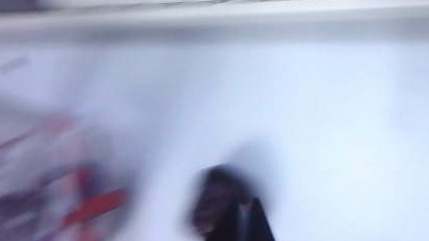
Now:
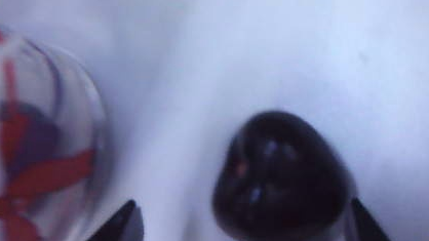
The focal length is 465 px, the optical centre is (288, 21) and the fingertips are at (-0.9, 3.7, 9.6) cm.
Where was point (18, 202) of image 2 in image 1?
[86, 216]
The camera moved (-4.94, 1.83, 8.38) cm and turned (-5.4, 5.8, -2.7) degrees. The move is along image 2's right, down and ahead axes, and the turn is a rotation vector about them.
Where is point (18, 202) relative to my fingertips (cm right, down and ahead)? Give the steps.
In image 1: (86, 216)
Lens distortion: small
With the camera's turn undone = (86, 216) rotated by (5.4, -5.8, 2.7) degrees = (27, 164)
Shift in y = 164 - 202 = -38 px
Pixels from centre = 164 - 21 = 143 px
Depth = (focal length · move down - pixels from centre · move ahead) / shift = (465 · 1.83 - 143 · 8.38) / (-38) = (850.95 - 1198.34) / (-38) = -347.39 / (-38) = 9.1 cm
Right of the camera = (x - centre x) · depth / focal length = (18 - 288) · 9.1 / 465 = -5.3 cm
Down from the camera = (y - centre y) · depth / focal length = (202 - 21) · 9.1 / 465 = 3.5 cm
From the fingertips = (right, down, depth) - fingertips = (-5.3, 3.5, 9.1) - (-0.9, 3.7, 9.6) = (-4.4, -0.2, -0.5) cm
Would closing now pinch that exact spot? maybe
